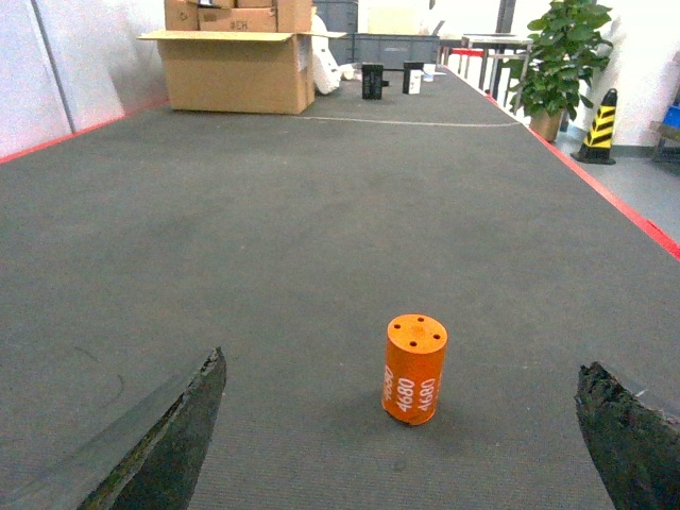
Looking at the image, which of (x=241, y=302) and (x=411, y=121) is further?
(x=411, y=121)

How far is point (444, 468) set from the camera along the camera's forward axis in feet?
1.006

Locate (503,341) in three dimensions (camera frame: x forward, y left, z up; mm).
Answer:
(430, -160, -79)

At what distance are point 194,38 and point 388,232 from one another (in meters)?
1.042

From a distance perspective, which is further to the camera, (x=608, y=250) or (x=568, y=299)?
(x=608, y=250)

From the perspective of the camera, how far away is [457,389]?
0.371 m

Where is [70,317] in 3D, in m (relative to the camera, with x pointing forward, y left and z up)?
(0.453, 0.302, -0.057)

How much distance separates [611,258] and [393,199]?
0.365 metres

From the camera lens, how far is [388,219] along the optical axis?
2.292 ft

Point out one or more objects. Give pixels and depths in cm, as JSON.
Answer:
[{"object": "orange cap", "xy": [413, 368], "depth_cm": 30.7}]

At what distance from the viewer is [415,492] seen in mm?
291

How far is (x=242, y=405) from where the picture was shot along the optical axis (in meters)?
0.352

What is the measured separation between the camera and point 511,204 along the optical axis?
30.51 inches

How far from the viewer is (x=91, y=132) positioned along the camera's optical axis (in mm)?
1173

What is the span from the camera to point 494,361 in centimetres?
40.4

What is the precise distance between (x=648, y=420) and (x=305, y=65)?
5.162 ft

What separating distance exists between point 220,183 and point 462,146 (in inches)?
25.16

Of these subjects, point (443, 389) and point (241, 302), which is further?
point (241, 302)
